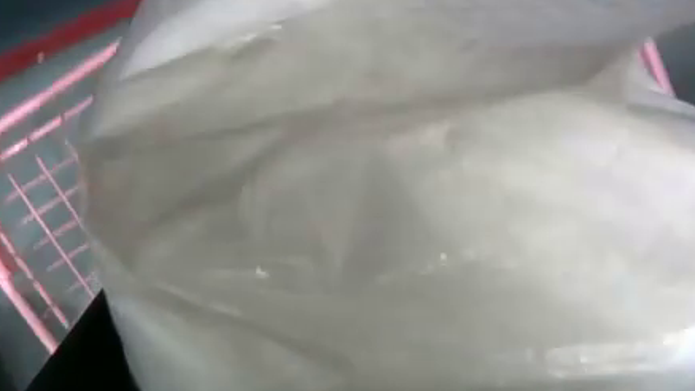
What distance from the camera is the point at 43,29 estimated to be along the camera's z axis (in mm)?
803

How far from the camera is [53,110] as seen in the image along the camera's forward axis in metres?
0.313

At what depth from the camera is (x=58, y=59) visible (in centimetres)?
89.6

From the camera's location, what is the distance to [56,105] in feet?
1.029

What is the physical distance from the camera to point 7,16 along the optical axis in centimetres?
78.7

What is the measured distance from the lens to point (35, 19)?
798 mm

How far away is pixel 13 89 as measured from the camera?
88.6 centimetres
